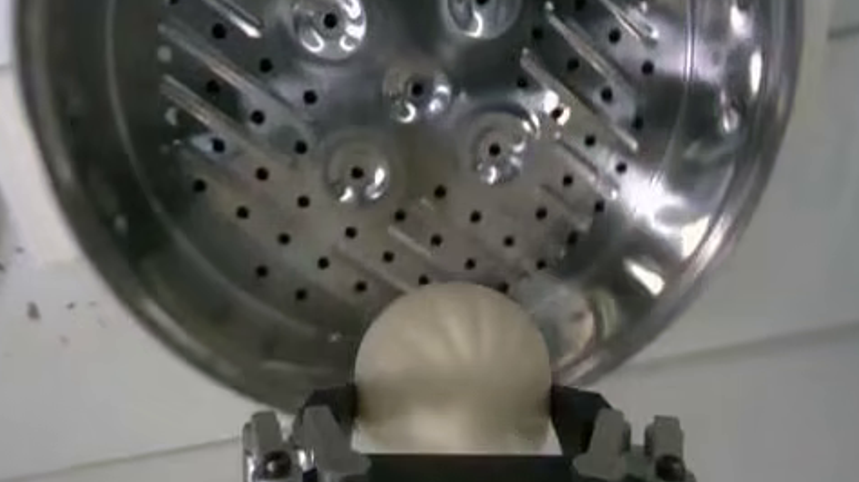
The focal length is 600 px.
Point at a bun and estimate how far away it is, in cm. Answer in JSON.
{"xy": [452, 357], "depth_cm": 22.1}
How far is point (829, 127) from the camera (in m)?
0.494
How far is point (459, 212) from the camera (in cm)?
32.5
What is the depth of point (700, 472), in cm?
43.8
